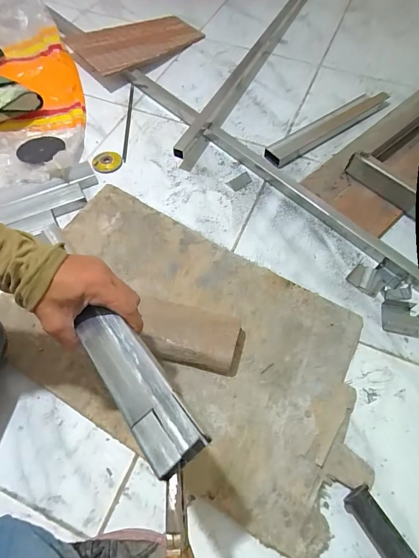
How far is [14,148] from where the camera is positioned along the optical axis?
76.0 cm

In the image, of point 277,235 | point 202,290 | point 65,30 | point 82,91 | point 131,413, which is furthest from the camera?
point 65,30

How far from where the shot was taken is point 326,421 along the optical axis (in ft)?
1.590

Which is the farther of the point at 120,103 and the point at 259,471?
the point at 120,103

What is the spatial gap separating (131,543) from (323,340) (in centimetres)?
38.6

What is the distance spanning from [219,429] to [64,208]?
0.525m

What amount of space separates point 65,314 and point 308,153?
0.679 metres

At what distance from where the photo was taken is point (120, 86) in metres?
0.918

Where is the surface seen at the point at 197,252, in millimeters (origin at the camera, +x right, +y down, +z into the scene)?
(-24, -52, 643)

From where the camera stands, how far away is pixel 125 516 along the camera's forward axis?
0.433 meters

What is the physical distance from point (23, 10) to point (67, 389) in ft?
3.589

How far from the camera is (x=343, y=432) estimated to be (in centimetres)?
47.8

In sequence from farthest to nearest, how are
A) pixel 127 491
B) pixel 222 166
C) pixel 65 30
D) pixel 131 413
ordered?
1. pixel 65 30
2. pixel 222 166
3. pixel 127 491
4. pixel 131 413

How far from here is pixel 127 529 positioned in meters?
0.420

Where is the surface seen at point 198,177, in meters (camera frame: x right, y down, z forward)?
(-0.025, -0.231, 0.756)

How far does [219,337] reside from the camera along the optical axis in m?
0.512

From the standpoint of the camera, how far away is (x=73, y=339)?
369 mm

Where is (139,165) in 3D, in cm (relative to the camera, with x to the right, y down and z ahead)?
(-16.3, -26.5, 77.4)

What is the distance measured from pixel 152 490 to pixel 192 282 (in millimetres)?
324

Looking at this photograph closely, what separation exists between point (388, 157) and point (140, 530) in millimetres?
890

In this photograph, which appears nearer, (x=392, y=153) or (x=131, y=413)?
(x=131, y=413)

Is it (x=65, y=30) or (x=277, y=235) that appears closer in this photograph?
(x=277, y=235)

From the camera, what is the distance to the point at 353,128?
0.862m
